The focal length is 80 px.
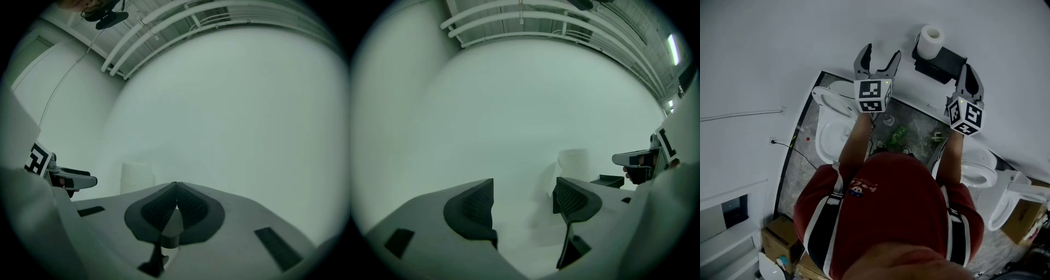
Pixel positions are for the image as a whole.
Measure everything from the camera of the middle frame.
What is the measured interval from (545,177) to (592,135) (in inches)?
9.01

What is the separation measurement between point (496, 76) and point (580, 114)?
44.9 cm

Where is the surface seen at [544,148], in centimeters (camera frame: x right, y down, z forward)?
(5.7, 2.7, 24.6)

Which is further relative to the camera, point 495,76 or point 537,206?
point 495,76

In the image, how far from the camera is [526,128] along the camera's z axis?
0.266 meters

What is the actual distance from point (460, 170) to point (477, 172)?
6.9 cm

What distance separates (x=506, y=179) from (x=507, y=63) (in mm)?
634

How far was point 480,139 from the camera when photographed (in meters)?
0.256

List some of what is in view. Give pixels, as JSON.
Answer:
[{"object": "roll", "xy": [573, 165]}, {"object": "holder", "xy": [608, 181]}]

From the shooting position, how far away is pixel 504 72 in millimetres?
372

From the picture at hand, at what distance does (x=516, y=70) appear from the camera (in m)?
0.374

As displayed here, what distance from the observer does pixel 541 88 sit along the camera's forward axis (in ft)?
1.067

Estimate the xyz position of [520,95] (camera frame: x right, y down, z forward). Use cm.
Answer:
(-2.1, -17.5, 31.1)

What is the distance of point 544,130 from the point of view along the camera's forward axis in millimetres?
264

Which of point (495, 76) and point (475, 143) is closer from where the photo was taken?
point (475, 143)

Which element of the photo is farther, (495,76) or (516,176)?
(495,76)

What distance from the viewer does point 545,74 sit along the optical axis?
1.185 ft

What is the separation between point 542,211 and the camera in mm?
191
